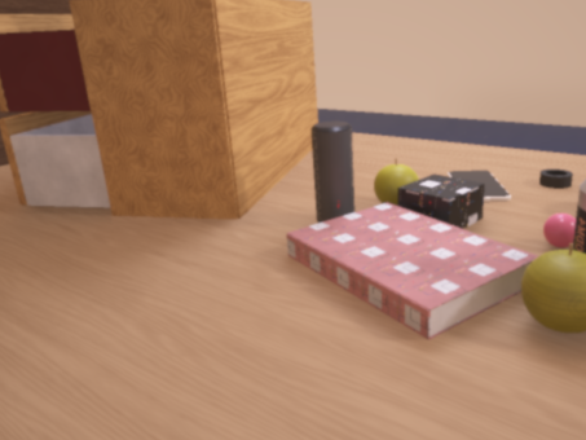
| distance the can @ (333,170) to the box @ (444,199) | 0.144 m |
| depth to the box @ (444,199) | 0.628 m |
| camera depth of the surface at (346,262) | 0.529 m |
